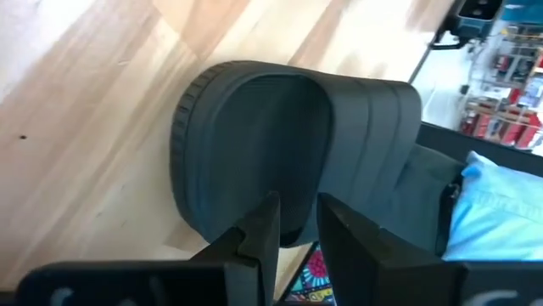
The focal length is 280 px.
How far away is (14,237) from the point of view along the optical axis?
0.101 meters

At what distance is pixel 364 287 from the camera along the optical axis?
6.1 centimetres

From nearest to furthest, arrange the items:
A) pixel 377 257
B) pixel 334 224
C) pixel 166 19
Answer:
pixel 377 257 → pixel 334 224 → pixel 166 19

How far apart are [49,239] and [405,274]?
0.428 ft

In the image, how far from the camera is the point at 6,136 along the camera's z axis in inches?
3.53

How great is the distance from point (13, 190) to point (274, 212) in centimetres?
9.2

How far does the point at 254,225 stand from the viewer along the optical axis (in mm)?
75

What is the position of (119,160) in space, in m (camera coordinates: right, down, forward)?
(-0.067, 0.002, 0.118)

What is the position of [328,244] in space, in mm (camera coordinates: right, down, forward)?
(17, 28, 86)

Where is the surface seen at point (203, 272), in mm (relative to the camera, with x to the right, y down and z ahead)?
(-9, 15, 35)

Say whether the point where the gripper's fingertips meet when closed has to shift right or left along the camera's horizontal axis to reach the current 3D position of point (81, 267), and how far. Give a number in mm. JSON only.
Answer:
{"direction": "left", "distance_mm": 35}

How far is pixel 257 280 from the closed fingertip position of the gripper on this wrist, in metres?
0.061

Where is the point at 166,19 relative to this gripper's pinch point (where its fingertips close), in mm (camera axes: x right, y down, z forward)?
(-54, -75, 2)

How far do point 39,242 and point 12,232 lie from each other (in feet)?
0.033

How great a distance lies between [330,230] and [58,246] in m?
0.112

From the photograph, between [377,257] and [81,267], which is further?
[377,257]

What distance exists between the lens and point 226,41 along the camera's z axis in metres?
0.135

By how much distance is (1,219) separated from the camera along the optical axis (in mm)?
96

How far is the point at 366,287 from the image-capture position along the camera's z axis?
2.38 inches

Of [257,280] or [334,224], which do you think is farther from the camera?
[334,224]

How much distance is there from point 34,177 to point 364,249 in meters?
0.113

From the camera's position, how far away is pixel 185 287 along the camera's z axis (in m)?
0.035

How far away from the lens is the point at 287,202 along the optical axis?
167 mm

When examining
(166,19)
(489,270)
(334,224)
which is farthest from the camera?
(166,19)

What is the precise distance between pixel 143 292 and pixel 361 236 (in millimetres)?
51
